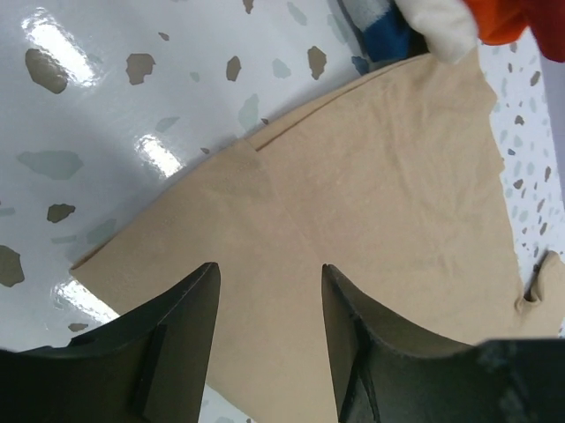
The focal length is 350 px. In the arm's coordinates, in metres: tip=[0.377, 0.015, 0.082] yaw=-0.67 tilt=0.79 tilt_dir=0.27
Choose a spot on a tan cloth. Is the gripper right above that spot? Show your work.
Tan cloth: pixel (373, 181)
Spot straight below the gripper: (213, 231)
Error right in the image ≈ 0.133 m
Error up in the image ≈ 0.022 m
Image right, in the arm's axes = (cos(yaw), sin(yaw)) = (cos(-0.67), sin(-0.67)) = (0.784, -0.621)
Image up, in the arm's axes = (-sin(yaw), cos(yaw)) = (0.621, 0.784)
Move = error right × image right + error up × image up = 0.133 × (0.784, -0.621) + 0.022 × (0.621, 0.784) = (0.118, -0.065) m
Goal = tip + move = (0.377, 0.015) + (0.118, -0.065) = (0.495, -0.050) m
Distance to move = √(0.118² + (-0.065)²) = 0.135 m
Lined up (within 0.02 m)? 0.135 ≥ 0.02, so no
